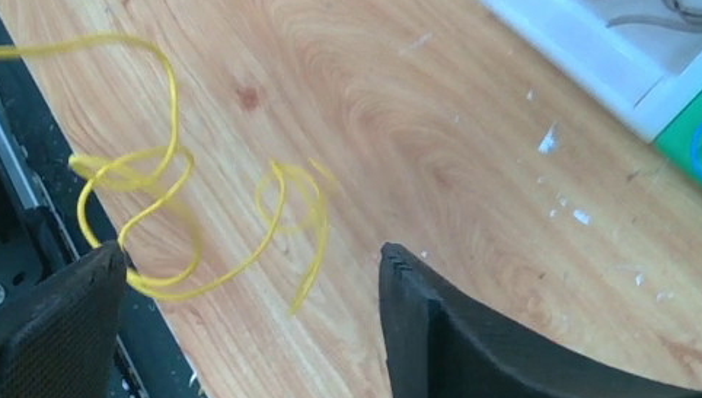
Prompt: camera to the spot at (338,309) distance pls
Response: 33.5cm

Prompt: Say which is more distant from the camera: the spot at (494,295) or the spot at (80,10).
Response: The spot at (80,10)

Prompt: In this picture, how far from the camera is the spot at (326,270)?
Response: 34.3cm

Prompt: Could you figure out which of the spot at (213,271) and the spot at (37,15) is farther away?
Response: The spot at (37,15)

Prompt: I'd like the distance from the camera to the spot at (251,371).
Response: 33.6cm

